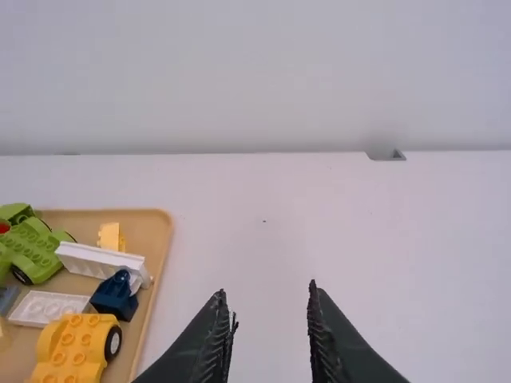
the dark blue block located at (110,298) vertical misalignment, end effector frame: 13.9 cm down
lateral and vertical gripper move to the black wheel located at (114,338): 13.0 cm left, 16.0 cm down
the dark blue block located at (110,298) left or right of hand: left
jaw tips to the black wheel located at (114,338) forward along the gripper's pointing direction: 11.7 cm
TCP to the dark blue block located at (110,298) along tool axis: 14.3 cm
